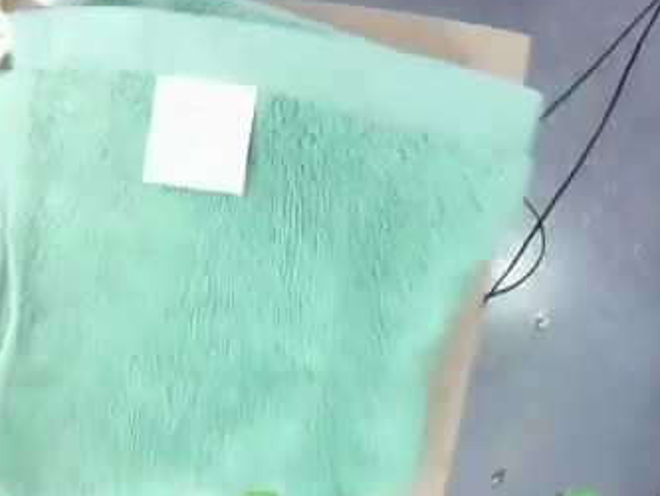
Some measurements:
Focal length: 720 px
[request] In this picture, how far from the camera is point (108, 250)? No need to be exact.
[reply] about 25cm
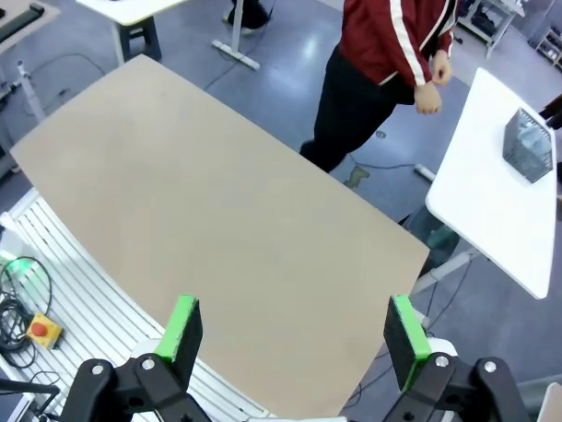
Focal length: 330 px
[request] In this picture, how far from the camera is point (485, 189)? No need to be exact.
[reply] about 106cm
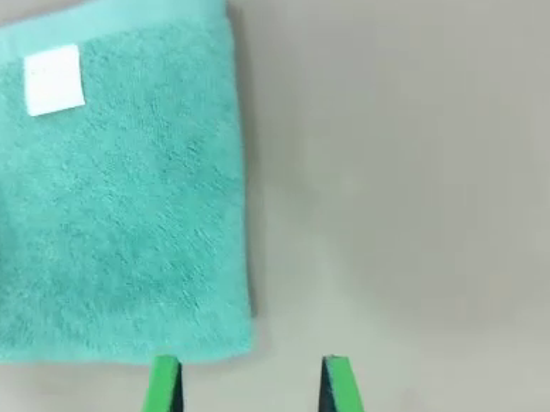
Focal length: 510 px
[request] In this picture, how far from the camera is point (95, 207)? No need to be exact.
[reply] about 26cm
